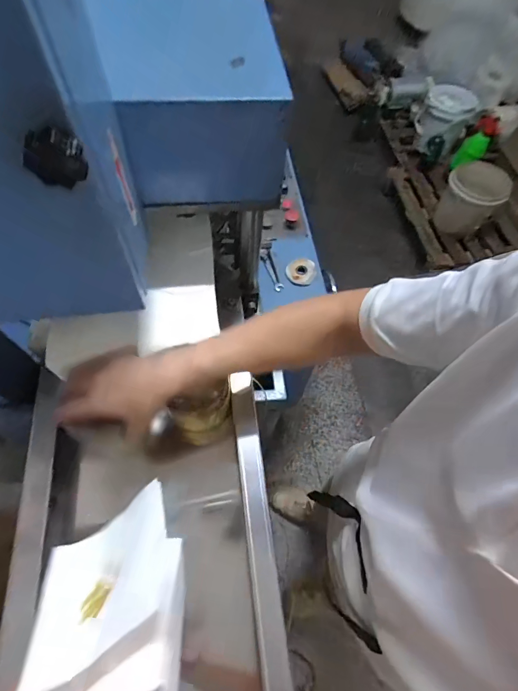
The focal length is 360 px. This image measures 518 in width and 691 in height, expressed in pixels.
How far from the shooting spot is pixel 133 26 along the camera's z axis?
0.615 metres

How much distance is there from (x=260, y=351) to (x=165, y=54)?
1.949ft

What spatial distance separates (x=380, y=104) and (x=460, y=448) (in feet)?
8.328

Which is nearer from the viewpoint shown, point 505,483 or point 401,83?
point 505,483

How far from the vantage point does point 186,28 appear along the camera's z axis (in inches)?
22.29

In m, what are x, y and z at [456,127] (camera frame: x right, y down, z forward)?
(1.221, -1.345, 2.225)

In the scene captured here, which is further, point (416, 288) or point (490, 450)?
point (416, 288)

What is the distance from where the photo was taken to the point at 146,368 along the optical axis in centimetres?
41.8

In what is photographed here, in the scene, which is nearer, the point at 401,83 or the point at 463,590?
the point at 463,590

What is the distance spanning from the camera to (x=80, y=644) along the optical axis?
9.95 inches

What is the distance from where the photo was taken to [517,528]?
24.0 centimetres

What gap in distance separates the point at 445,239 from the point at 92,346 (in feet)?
6.682

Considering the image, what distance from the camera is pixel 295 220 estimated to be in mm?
963

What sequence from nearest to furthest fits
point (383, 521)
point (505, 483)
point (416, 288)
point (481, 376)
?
point (505, 483)
point (481, 376)
point (416, 288)
point (383, 521)

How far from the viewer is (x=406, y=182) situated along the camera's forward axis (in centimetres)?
220.9

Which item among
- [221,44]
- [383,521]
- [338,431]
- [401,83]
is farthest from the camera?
[401,83]

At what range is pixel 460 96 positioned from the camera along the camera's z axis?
2234mm

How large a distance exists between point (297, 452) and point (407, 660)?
1146 millimetres

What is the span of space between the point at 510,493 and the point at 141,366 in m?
0.367

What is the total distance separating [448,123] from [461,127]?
0.490 ft

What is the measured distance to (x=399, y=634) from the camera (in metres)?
0.359

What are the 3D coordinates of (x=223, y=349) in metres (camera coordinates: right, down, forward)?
(-0.040, 0.005, 0.409)

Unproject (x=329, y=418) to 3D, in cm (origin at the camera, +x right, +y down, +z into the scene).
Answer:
(30.6, 31.5, 155.3)
